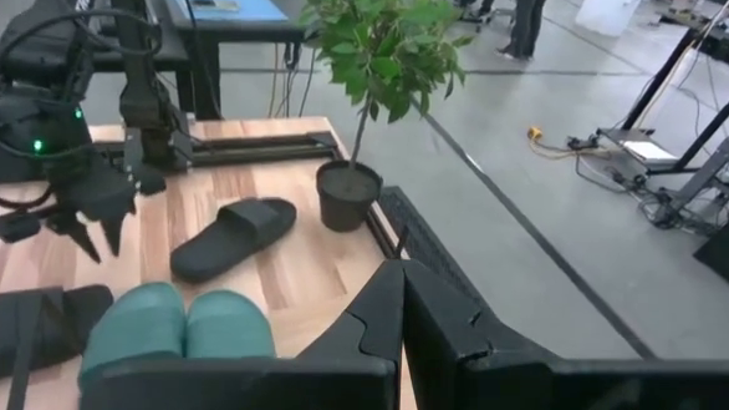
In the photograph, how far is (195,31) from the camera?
1.044 meters

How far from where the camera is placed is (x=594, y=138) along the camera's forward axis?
3236 millimetres

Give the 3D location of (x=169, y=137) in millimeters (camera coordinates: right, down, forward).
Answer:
(-377, -130, 776)

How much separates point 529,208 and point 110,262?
91.01 inches

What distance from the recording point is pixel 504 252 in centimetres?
211.9

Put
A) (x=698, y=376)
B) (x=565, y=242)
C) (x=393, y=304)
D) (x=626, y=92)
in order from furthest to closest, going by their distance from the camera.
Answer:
(x=626, y=92)
(x=565, y=242)
(x=393, y=304)
(x=698, y=376)

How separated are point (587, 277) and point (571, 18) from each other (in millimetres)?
5048

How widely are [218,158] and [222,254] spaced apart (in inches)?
11.43

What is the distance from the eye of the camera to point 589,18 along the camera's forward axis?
17.341ft

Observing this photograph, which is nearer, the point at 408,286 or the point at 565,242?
the point at 408,286

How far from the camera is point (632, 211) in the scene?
8.703 feet

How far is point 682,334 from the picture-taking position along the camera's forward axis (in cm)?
190.6

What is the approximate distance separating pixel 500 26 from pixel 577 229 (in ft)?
12.578

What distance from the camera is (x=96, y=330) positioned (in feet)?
1.470

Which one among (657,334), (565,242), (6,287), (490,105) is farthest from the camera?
(490,105)

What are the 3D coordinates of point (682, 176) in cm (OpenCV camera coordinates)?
(239.9, -21.5, 303.7)

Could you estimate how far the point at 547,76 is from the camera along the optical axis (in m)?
4.340

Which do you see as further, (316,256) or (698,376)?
(316,256)

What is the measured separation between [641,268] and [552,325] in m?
0.824

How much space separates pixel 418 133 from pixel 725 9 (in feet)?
6.793

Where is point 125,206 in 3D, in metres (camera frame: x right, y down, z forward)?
(-0.291, 0.002, 0.485)

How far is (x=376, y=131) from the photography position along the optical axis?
2822mm
